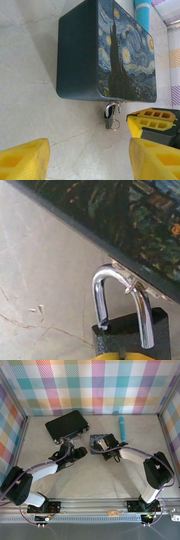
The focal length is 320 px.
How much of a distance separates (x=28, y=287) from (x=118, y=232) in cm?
8.6

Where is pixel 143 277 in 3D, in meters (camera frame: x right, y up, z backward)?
(0.012, -0.002, -0.074)

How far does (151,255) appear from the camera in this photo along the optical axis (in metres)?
0.074

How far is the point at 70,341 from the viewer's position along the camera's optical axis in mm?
151

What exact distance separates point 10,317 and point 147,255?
0.096 m

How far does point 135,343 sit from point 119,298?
1.08 inches

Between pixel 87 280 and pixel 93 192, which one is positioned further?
pixel 87 280

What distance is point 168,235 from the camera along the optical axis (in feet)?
0.241

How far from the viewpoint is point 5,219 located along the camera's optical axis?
0.151m

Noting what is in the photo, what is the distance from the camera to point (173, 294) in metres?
0.074

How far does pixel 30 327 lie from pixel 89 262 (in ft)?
0.134

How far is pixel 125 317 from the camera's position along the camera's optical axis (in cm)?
13.8

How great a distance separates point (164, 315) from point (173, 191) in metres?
0.072

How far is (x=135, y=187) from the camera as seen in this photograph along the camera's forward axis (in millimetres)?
74

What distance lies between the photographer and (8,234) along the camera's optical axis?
0.151 m

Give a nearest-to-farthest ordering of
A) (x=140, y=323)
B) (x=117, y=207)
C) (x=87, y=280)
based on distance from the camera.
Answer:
(x=117, y=207) → (x=140, y=323) → (x=87, y=280)

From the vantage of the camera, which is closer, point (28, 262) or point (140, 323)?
point (140, 323)

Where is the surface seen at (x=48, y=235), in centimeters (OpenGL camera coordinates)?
(-1.9, 1.6, -15.0)

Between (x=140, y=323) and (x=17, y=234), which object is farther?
(x=17, y=234)

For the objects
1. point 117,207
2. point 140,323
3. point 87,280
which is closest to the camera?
point 117,207

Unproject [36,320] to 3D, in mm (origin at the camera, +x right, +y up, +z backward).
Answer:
(-25, -23, -151)

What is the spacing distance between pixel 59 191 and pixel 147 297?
0.191ft

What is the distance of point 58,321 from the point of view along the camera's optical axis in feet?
0.495
